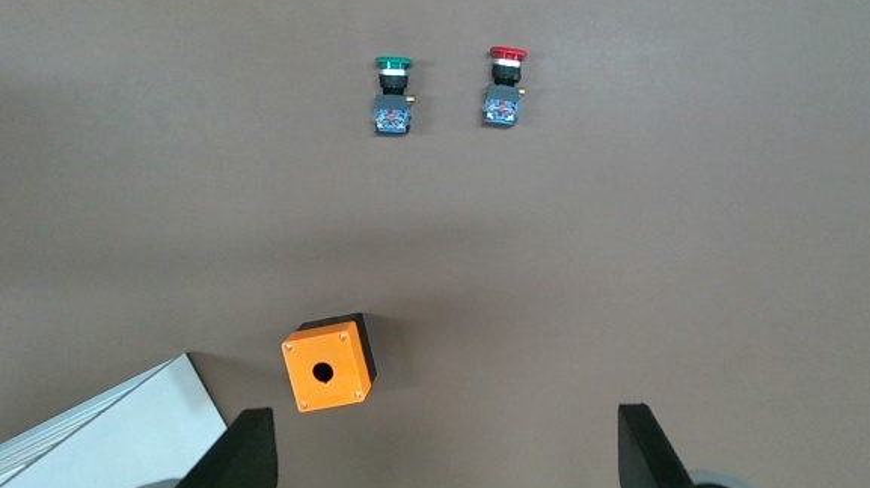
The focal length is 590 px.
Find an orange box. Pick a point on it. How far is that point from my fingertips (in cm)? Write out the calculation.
Where the fingertips would meet: at (447, 416), depth: about 16.4 cm
Orange box: at (329, 360), depth: about 59.8 cm
Forward = object depth - fingertip depth = 59.8 - 16.4 = 43.4 cm
Right of the fingertips: about -15.0 cm
Down from the fingertips: about 10.1 cm
Distance = sqrt(forward^2 + right^2 + down^2) = sqrt(43.4^2 + (-15.0)^2 + 10.1^2) = 47.0 cm
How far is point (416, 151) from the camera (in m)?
0.629
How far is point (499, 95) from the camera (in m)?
0.594
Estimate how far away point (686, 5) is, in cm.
60.0
